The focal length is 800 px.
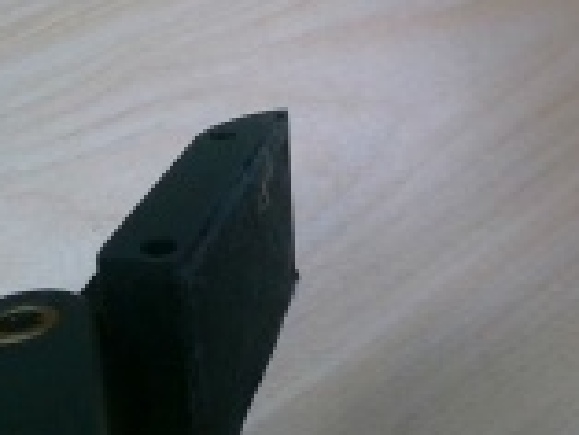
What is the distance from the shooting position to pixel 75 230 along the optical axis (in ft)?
0.47

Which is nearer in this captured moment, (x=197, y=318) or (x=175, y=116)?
(x=197, y=318)

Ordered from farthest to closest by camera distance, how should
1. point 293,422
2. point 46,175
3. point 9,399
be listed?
1. point 46,175
2. point 293,422
3. point 9,399

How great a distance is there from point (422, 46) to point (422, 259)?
4.5cm

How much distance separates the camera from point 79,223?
0.474ft

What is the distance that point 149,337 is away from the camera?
7.3cm

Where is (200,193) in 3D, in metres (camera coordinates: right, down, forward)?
(-0.008, -0.003, 0.083)

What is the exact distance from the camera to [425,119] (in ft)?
0.48

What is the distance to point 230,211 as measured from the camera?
0.08m

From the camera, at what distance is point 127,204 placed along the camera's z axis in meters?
0.14

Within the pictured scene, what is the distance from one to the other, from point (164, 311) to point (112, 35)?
0.10 meters

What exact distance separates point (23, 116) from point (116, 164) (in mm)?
20

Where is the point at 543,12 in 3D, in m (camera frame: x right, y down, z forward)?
(0.052, -0.042, 0.156)

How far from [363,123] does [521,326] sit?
0.05 metres

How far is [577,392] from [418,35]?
0.07 metres

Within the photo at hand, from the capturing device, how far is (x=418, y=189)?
0.465 feet

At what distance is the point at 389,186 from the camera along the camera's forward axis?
14.3 cm

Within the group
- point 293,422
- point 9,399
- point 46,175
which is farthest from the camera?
point 46,175

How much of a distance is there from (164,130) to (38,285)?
0.109ft

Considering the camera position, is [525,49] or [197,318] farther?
[525,49]

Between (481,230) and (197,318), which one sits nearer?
(197,318)

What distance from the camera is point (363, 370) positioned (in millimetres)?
130

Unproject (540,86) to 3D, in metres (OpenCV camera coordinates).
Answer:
(0.048, -0.025, 0.149)
